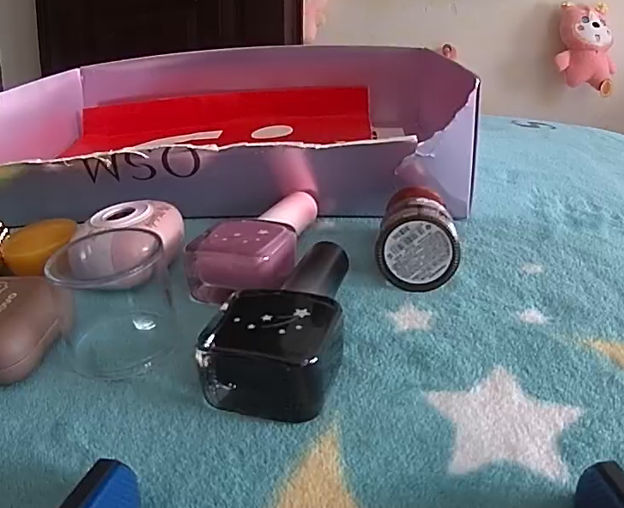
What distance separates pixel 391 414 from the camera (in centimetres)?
12.9

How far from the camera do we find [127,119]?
434 millimetres

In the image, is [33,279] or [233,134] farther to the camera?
[233,134]

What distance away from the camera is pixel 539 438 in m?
0.117

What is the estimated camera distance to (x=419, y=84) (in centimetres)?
41.7

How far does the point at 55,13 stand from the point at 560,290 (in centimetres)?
150.0

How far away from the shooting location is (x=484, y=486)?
0.346ft

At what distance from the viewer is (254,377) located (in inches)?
4.96

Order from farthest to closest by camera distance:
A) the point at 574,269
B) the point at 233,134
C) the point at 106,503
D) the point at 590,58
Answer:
the point at 590,58
the point at 233,134
the point at 574,269
the point at 106,503

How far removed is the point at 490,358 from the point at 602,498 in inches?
2.65

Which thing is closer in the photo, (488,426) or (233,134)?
(488,426)

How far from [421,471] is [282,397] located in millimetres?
38

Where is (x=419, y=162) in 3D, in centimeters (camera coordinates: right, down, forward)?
(4.6, -4.1, 22.6)

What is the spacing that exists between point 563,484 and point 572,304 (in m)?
0.087

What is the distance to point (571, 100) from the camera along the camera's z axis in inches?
49.98

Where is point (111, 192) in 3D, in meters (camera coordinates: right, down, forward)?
(-0.098, -0.032, 0.244)

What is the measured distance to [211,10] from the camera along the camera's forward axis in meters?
1.044

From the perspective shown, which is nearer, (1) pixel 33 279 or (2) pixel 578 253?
(1) pixel 33 279

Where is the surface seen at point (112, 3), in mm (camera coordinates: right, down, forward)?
(-500, -630, 1140)

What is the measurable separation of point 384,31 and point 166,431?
132.4 cm

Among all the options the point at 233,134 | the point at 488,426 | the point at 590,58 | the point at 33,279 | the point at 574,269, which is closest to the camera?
the point at 488,426

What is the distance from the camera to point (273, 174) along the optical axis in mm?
234
